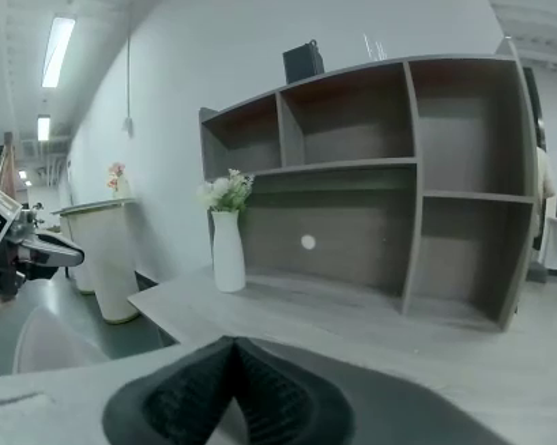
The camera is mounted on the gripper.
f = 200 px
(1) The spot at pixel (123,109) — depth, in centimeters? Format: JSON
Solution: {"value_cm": 128.1}
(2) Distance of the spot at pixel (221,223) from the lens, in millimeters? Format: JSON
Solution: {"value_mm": 556}
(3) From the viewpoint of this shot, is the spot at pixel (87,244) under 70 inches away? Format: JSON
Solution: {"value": true}
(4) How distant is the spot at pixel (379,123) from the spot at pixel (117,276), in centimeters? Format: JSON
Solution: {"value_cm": 144.0}
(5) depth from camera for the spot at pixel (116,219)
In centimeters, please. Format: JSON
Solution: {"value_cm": 97.1}
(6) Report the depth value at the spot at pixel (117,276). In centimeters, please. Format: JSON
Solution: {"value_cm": 96.7}
